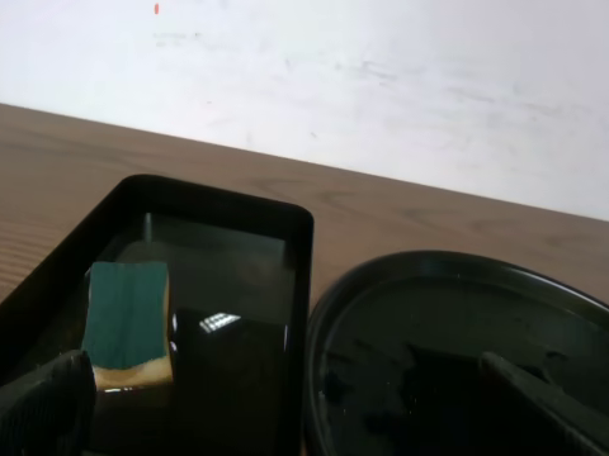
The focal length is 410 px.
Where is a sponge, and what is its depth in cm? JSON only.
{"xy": [127, 317], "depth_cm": 26.7}
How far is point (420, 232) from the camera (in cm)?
50.2
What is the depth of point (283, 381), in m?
0.285
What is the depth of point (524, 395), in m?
0.076
